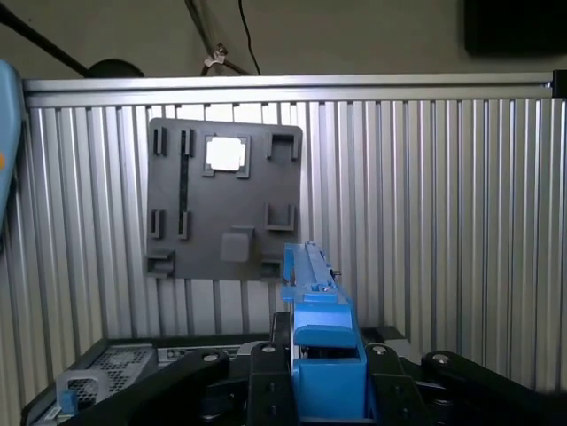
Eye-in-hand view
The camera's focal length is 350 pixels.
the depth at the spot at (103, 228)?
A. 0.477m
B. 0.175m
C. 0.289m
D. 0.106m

A. 0.477m

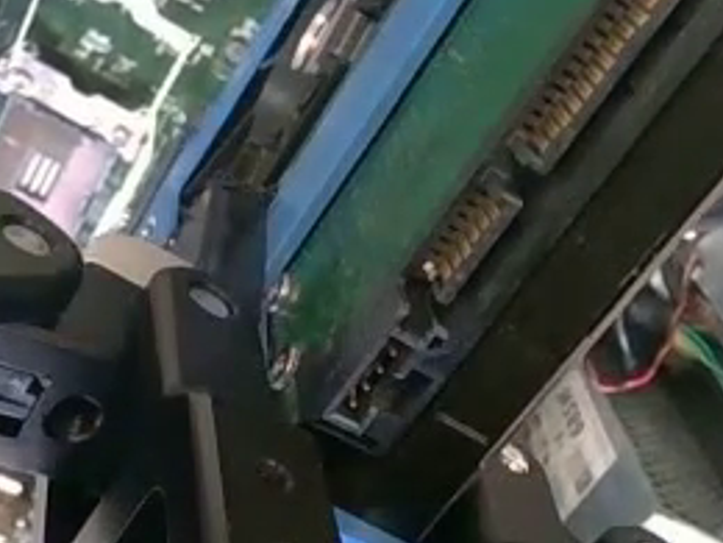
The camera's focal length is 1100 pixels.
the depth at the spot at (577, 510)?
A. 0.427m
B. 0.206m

A. 0.427m

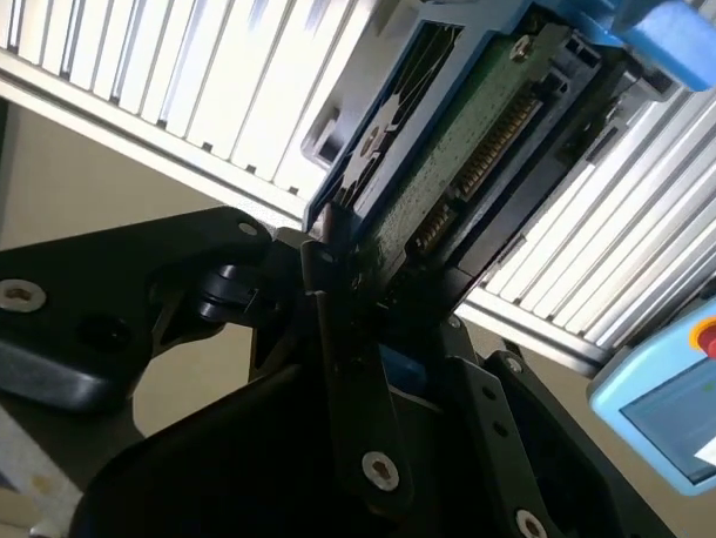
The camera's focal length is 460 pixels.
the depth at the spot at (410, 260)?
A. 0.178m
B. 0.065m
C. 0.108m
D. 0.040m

C. 0.108m

